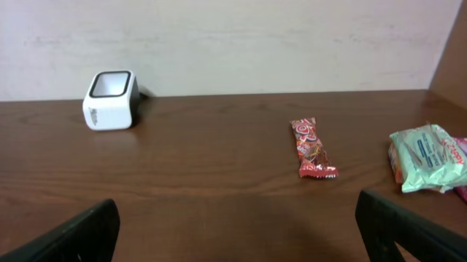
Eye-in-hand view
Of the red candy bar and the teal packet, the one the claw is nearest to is the red candy bar.
